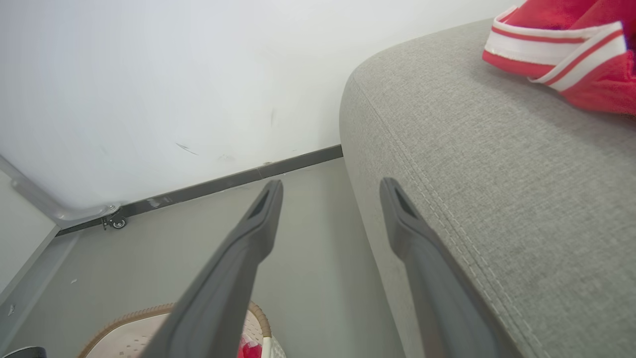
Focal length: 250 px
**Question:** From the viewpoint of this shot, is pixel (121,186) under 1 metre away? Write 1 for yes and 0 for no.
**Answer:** 1

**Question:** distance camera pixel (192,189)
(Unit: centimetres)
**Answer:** About 78 centimetres

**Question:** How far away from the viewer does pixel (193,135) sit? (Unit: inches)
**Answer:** About 26 inches

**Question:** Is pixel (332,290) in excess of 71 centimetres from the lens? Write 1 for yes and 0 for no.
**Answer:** 0

